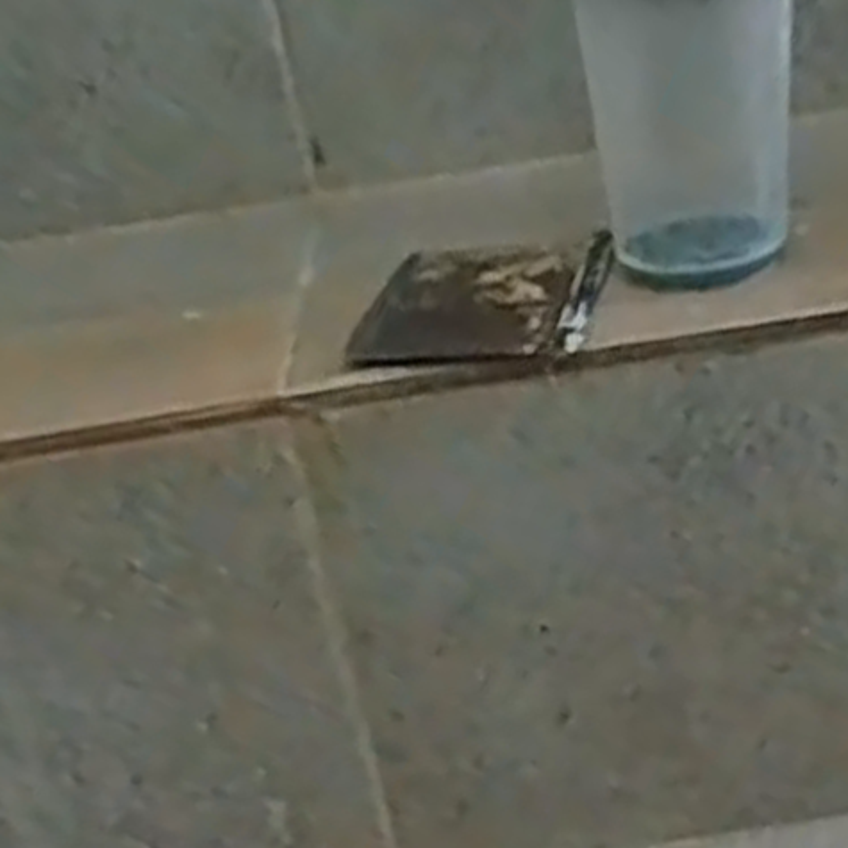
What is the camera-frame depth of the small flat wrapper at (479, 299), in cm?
49.8
